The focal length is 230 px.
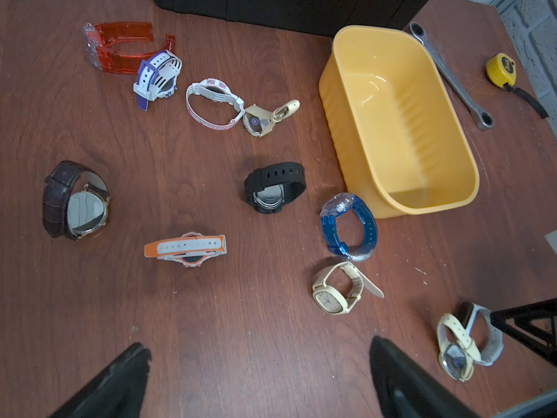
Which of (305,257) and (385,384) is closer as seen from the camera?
(385,384)

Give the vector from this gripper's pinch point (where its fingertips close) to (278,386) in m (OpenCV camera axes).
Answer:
(0.005, 0.119, 0.144)

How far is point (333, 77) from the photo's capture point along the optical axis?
0.315 m

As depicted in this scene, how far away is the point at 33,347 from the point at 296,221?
27.4cm

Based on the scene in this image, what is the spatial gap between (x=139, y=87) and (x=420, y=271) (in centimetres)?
40.8

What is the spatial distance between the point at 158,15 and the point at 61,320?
35.8 cm

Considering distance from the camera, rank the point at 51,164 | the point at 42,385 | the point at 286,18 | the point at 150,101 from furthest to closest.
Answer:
the point at 286,18 > the point at 150,101 > the point at 51,164 > the point at 42,385

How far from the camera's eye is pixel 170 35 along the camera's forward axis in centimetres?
28.0

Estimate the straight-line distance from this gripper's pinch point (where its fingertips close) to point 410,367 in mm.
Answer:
52

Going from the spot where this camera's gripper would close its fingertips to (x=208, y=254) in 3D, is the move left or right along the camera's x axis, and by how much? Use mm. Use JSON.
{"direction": "left", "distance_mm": 67}

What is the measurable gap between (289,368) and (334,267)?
11.1 cm

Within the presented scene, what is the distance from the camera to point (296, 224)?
292 millimetres

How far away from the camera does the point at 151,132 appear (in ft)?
0.873

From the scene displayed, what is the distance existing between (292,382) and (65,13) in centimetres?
48.0

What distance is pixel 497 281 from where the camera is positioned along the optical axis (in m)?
0.372

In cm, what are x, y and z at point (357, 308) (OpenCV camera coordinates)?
(9.4, 11.3, 28.7)

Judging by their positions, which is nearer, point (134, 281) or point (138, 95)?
point (134, 281)

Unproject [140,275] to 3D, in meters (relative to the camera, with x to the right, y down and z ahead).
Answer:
(-0.139, 0.062, 0.225)

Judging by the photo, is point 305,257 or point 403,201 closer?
point 305,257

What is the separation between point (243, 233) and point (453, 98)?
469 millimetres

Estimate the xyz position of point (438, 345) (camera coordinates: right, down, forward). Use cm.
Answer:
(20.3, 16.3, 30.9)

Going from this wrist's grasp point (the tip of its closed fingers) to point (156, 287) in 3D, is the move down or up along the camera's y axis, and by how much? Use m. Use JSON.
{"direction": "down", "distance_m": 0.022}

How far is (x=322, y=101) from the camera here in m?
0.351

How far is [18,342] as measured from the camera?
0.183 metres

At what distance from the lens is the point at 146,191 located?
248 mm

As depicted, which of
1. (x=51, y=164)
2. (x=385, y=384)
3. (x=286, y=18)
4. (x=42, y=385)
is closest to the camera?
(x=385, y=384)

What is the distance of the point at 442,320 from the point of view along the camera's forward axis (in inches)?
11.22
